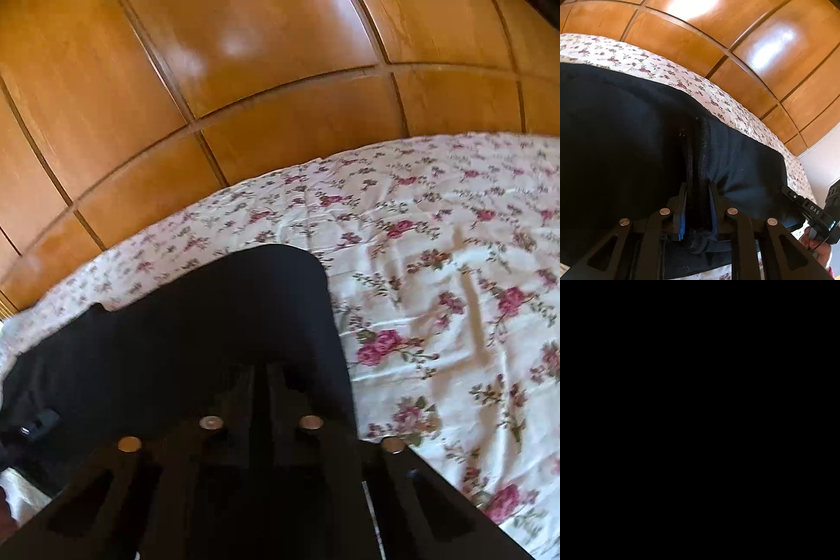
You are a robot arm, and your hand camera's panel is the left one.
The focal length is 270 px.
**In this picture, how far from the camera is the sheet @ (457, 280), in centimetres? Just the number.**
15.1

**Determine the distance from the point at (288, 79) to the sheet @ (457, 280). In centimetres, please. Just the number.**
42.4

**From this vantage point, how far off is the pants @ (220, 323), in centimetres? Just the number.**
14.7

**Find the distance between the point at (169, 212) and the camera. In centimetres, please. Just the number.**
53.2

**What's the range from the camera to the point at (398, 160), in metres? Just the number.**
0.330

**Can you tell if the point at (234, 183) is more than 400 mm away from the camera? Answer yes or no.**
Yes.

